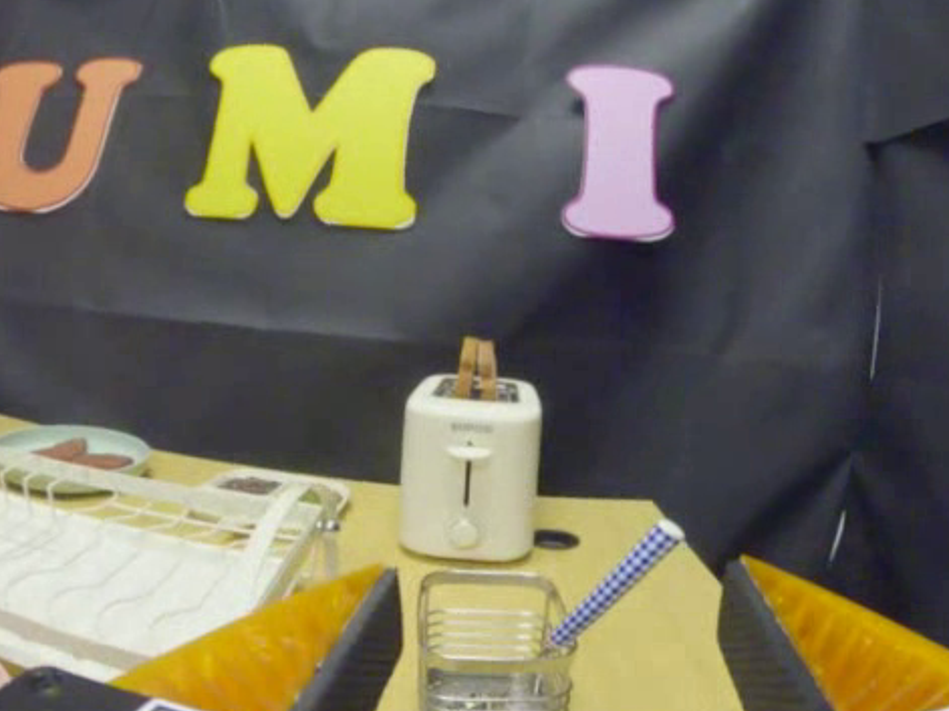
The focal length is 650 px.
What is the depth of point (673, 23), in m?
0.963
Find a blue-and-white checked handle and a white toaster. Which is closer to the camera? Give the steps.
Blue-and-white checked handle: at (659, 540), depth ≈ 25.1 cm
White toaster: at (470, 434), depth ≈ 53.4 cm
Comparison: 25.1 < 53.4
Closer: blue-and-white checked handle
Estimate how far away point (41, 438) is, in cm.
58.5
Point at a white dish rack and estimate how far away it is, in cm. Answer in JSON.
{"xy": [121, 601], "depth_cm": 30.2}
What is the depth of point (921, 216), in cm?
85.6
